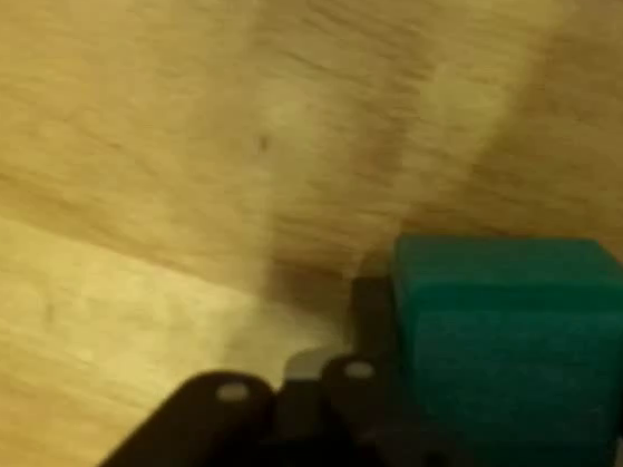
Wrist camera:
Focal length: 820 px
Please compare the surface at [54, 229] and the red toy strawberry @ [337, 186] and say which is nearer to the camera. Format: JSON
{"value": null}
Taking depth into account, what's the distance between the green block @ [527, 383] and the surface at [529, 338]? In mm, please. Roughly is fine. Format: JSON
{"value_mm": 9}
